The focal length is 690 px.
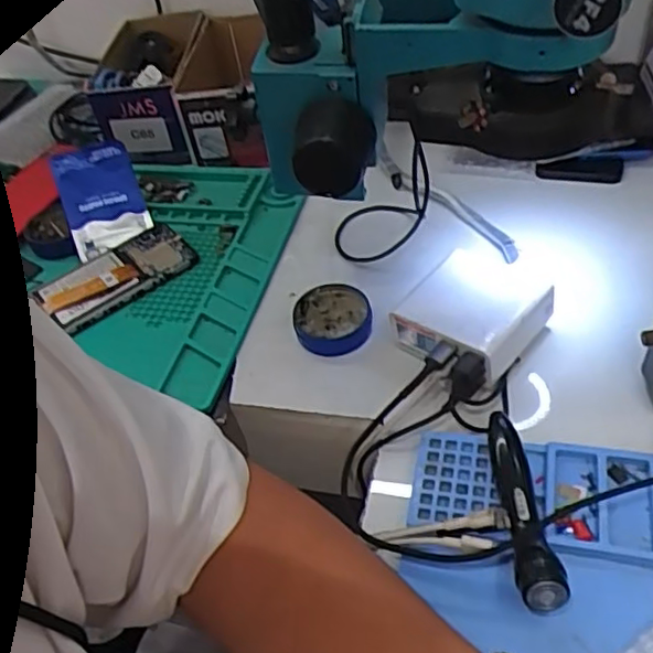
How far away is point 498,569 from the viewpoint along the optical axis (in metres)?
0.40

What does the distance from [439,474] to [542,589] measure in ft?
0.34

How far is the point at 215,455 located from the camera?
392mm

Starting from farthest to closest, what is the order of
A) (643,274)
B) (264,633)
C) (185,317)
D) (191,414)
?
(643,274)
(185,317)
(191,414)
(264,633)

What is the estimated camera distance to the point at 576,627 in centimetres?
37.2

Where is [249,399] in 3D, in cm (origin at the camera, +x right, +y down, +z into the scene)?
(-5.8, 5.5, 51.9)

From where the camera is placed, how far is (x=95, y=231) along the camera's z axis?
68.2 centimetres

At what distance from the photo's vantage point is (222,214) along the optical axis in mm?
681

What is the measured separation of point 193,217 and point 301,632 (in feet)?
1.49

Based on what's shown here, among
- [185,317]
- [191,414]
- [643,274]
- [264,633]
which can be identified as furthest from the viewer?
[643,274]

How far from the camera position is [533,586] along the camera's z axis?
356mm

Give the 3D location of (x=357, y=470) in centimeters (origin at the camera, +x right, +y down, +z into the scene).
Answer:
(2.3, 10.4, 50.0)

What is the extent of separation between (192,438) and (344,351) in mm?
177

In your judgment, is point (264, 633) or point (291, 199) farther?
point (291, 199)

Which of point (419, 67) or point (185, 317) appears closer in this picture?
point (419, 67)

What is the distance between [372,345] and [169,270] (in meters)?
0.21

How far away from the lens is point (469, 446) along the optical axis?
45.0cm

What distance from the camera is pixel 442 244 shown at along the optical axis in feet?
1.93

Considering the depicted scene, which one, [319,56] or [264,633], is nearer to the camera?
[264,633]

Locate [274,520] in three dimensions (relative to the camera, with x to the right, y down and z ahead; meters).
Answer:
(-0.029, 0.108, 0.384)

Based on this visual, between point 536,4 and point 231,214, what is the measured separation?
14.71 inches

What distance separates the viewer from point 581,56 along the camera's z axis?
1.252 ft

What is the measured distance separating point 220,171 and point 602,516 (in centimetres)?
51.8
